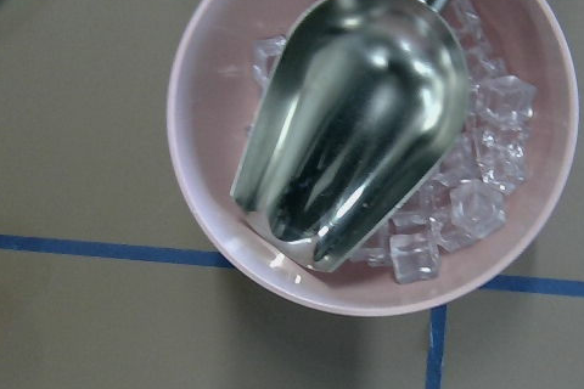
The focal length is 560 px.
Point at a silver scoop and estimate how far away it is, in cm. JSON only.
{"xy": [361, 112], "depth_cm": 28.4}
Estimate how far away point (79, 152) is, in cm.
38.5
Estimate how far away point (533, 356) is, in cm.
35.3
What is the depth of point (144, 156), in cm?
38.1
